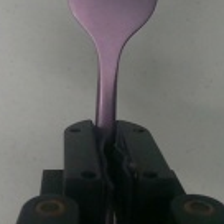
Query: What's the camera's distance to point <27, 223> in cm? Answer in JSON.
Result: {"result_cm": 6.5}
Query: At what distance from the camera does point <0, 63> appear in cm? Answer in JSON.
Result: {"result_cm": 13.6}
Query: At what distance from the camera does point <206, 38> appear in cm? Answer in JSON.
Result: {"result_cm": 13.0}
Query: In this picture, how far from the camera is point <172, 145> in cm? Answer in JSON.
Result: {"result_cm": 13.5}
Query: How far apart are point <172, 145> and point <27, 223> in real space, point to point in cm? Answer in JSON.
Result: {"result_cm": 7.9}
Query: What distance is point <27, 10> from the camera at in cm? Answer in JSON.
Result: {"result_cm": 13.3}
